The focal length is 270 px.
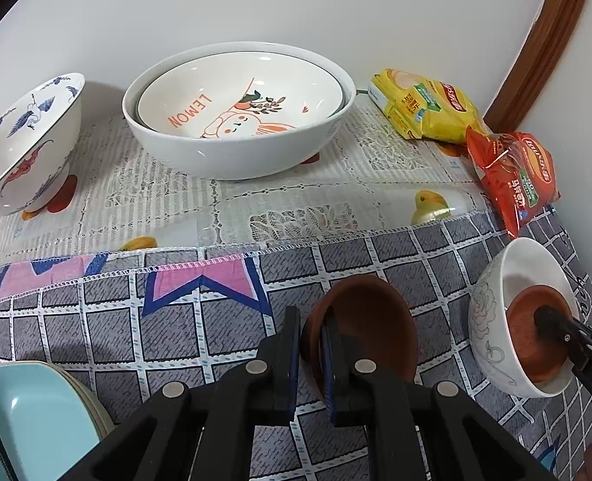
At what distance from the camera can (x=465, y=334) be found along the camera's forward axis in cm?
16.6

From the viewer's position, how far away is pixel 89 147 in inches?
8.69

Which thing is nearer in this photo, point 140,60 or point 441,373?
point 441,373

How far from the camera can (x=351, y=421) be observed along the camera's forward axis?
6.2 centimetres

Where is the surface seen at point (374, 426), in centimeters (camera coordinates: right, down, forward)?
(1.8, 4.5, 5.1)

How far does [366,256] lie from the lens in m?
0.188

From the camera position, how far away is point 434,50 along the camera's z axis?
29.4 cm

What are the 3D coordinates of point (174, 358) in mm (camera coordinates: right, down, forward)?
(-73, 69, 136)

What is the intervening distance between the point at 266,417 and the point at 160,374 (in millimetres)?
102

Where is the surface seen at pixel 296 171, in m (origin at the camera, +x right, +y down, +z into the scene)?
(0.000, -0.060, 0.227)

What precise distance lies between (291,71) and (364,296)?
9.49 inches

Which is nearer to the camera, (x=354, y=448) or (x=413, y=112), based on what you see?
(x=354, y=448)

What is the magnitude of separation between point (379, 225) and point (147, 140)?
18.0cm

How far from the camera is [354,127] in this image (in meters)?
0.277

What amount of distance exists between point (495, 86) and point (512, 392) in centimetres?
55.9

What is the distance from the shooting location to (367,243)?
19.3 centimetres

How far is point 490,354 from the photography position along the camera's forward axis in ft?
0.400

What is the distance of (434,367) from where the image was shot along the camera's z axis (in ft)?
0.497

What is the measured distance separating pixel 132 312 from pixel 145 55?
0.272 metres

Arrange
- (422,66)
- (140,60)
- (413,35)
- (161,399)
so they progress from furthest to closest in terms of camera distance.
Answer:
(422,66), (413,35), (140,60), (161,399)

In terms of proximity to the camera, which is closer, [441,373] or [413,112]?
[441,373]

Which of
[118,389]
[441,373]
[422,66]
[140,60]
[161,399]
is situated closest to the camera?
[161,399]

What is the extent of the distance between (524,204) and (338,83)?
0.224 meters
